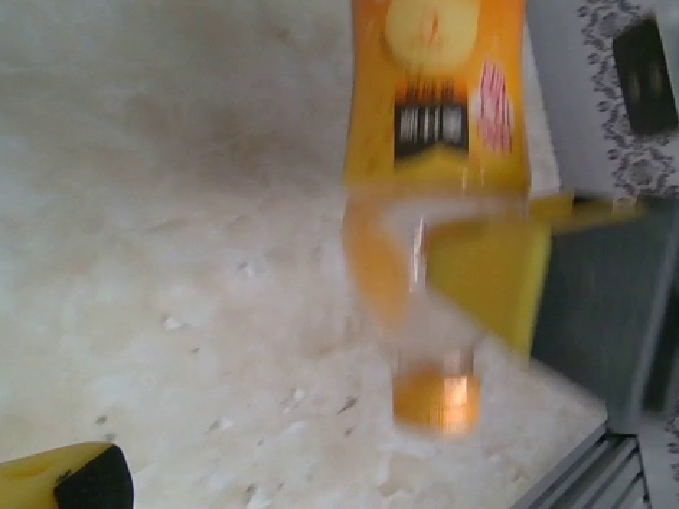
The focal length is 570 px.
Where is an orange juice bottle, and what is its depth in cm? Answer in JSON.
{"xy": [436, 155], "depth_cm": 16.7}
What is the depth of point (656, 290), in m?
0.14
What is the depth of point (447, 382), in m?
0.18
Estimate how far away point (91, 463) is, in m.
0.08
